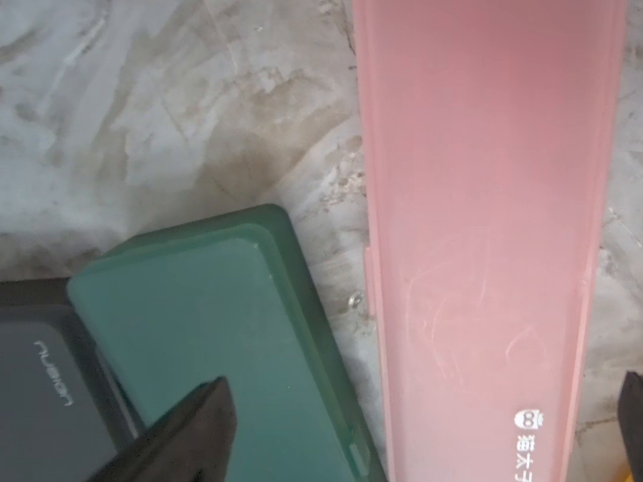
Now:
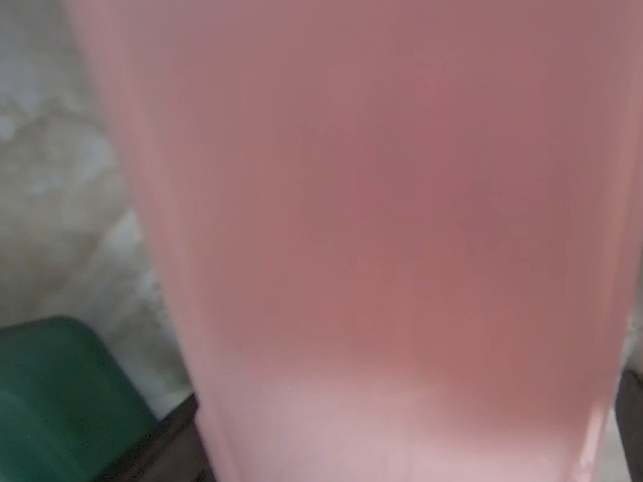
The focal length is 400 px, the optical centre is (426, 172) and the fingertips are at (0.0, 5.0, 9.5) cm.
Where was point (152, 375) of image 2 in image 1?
[317, 245]
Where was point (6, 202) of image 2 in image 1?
[258, 129]
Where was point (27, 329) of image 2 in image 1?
[252, 210]
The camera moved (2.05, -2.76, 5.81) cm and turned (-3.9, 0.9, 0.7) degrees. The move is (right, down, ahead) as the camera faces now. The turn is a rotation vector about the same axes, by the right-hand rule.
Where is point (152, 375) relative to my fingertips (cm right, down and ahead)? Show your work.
In image 1: (317, 245)
Lens distortion: small
Corrected for the turn = (317, 245) rotated by (3.9, -0.9, -0.7) degrees = (312, 219)
Shift in x = 312 - 152 = 160 px
Pixels from centre = 312 - 426 = -114 px
Depth = (focal length * move right - pixels from centre * move ahead) / shift = (400 * 2.05 - (-114) * 5.81) / 160 = (820 - (-662.34)) / 160 = 1482.34 / 160 = 9.3 cm
Right of the camera: about -6.3 cm
Down from the camera: about 4.4 cm
From the fingertips = (right, down, depth) - fingertips = (-6.3, 4.4, 9.3) - (0.0, 5.0, 9.5) = (-6.3, -0.6, -0.2) cm
Would closing now pinch that exact spot? no
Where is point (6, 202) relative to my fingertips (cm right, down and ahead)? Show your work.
In image 1: (258, 129)
Lens distortion: small
Corrected for the turn = (258, 129) rotated by (3.9, -0.9, -0.7) degrees = (248, 103)
Shift in x = 248 - 6 = 242 px
Pixels from centre = 248 - 426 = -178 px
Depth = (focal length * move right - pixels from centre * move ahead) / shift = (400 * 2.05 - (-178) * 5.81) / 242 = (820 - (-1034.18)) / 242 = 1854.18 / 242 = 7.7 cm
Right of the camera = (x - centre x) * depth / focal length = (6 - 426) * 7.7 / 400 = -8.1 cm
Down from the camera = (y - centre y) * depth / focal length = (202 - 172) * 7.7 / 400 = 0.6 cm
From the fingertips = (right, down, depth) - fingertips = (-8.1, 0.6, 7.7) - (0.0, 5.0, 9.5) = (-8.1, -4.4, -1.8) cm
Would closing now pinch that exact spot? no
